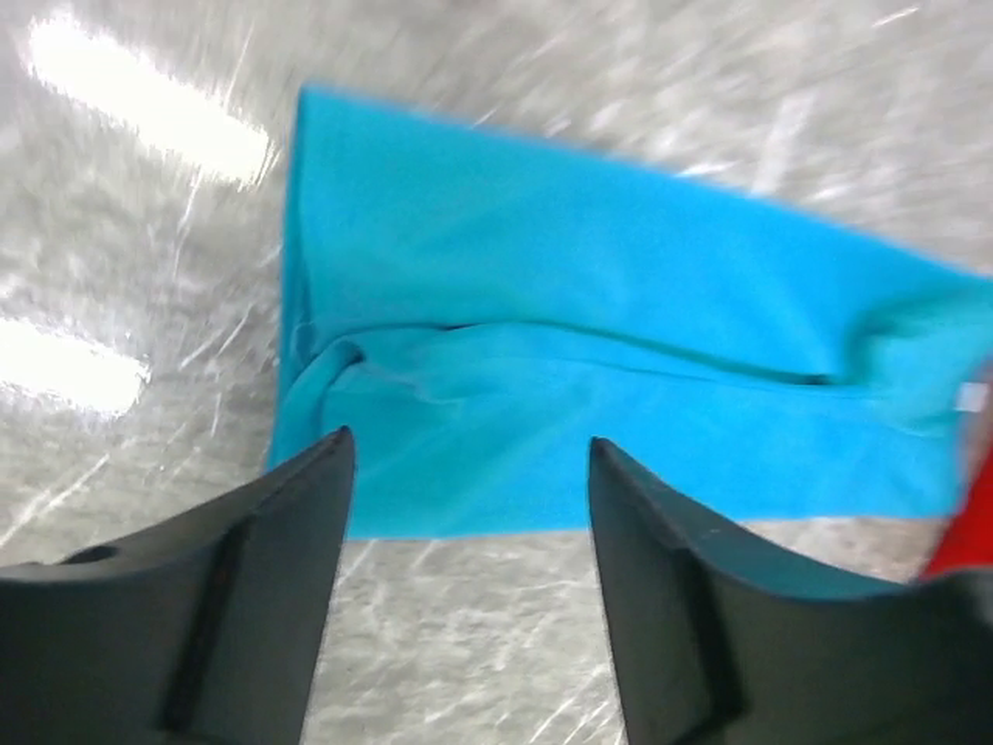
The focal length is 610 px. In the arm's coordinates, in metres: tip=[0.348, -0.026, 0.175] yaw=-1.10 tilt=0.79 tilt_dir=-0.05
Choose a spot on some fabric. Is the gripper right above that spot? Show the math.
Fabric: pixel (501, 301)
Spot straight below the gripper: (343, 354)
Gap right in the image: about 0.079 m
Gap up in the image: about 0.020 m
Image right, in the arm's axes = (cos(yaw), sin(yaw)) = (cos(-1.10), sin(-1.10)) = (0.454, -0.891)
Image up, in the arm's axes = (-sin(yaw), cos(yaw)) = (0.891, 0.454)
Move = gap right * image right + gap up * image up = 0.079 * (0.454, -0.891) + 0.020 * (0.891, 0.454) = (0.054, -0.061) m
Goal = tip + move = (0.348, -0.026) + (0.054, -0.061) = (0.402, -0.087) m
Distance to move = sqrt(0.054^2 + (-0.061)^2) = 0.081 m
Lined up (within 0.02 m)? 0.081 >= 0.02, so no
